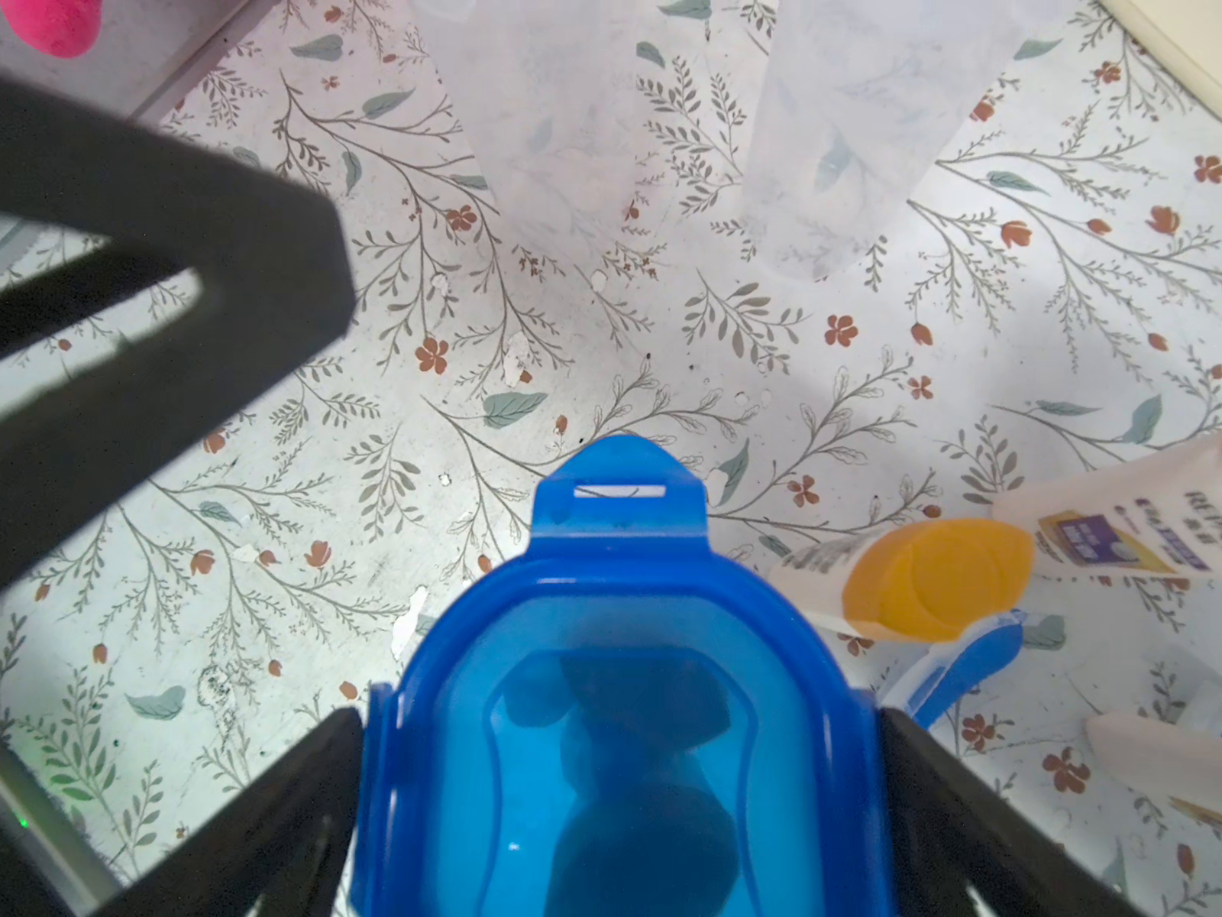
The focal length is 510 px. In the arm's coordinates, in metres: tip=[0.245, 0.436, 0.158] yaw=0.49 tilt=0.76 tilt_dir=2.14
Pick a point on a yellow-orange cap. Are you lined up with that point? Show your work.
Yellow-orange cap: at (942, 575)
Where the gripper would land, going straight down: (644, 666)
Gap right in the image ≈ 0.071 m
Gap up in the image ≈ 0.030 m
Image right, in the arm's axes = (cos(yaw), sin(yaw)) = (cos(0.49), sin(0.49)) = (0.882, 0.471)
Image up, in the arm's axes = (-sin(yaw), cos(yaw)) = (-0.471, 0.882)
Move = gap right × image right + gap up × image up = 0.071 × (0.882, 0.471) + 0.030 × (-0.471, 0.882) = (0.048, 0.060) m
Goal = tip + move = (0.245, 0.436) + (0.048, 0.060) = (0.293, 0.496) m
Distance to move = √(0.048² + 0.060²) = 0.077 m
Lined up (within 0.02 m)? 0.077 ≥ 0.02, so no
